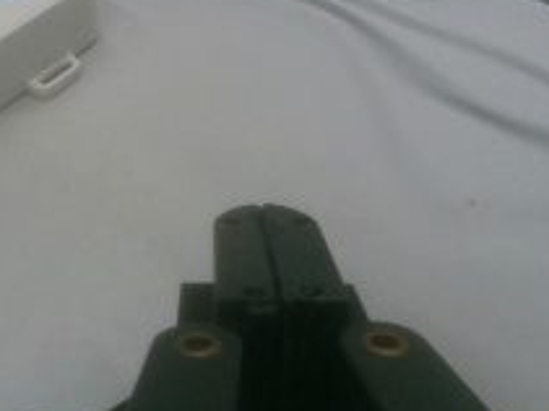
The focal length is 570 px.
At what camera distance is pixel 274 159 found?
0.678 feet

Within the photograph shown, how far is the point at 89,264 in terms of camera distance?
0.566 ft

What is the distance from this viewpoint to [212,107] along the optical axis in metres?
0.217

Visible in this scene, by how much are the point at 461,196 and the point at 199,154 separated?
9.4 centimetres

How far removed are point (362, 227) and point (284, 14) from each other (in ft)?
0.373

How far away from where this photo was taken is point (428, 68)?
0.244m

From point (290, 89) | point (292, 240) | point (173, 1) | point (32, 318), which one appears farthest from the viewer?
point (173, 1)

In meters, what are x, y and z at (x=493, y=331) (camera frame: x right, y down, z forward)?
(0.065, 0.038, 0.179)

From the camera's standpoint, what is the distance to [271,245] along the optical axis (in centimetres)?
10.1

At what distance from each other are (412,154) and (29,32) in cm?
14.6

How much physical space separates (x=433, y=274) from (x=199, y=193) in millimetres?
81

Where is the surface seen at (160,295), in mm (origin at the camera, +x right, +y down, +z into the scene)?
(-35, 27, 170)

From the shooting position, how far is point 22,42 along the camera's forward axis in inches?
7.61

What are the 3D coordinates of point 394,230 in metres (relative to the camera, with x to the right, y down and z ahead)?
(0.039, 0.008, 0.196)

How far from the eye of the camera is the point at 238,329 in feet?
0.269

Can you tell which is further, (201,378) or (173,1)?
(173,1)

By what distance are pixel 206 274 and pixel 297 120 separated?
7.5 centimetres

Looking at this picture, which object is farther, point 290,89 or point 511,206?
point 290,89

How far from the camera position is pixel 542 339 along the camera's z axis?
0.590 ft

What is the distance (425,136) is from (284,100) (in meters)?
0.055

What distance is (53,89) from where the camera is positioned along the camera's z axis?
20.8 centimetres

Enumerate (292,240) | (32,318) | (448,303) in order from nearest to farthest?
(292,240)
(32,318)
(448,303)

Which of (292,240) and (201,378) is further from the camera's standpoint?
(292,240)
